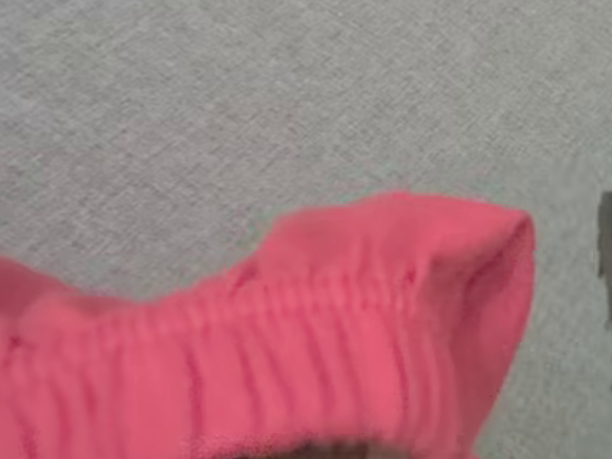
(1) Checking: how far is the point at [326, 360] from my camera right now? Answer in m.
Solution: approximately 0.083 m
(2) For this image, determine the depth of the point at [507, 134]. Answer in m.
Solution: approximately 0.233 m
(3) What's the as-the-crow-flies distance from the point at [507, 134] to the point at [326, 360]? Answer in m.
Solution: approximately 0.171 m
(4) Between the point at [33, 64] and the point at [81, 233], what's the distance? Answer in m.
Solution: approximately 0.052 m
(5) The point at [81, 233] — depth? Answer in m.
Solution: approximately 0.191 m
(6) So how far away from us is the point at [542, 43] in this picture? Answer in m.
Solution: approximately 0.256 m
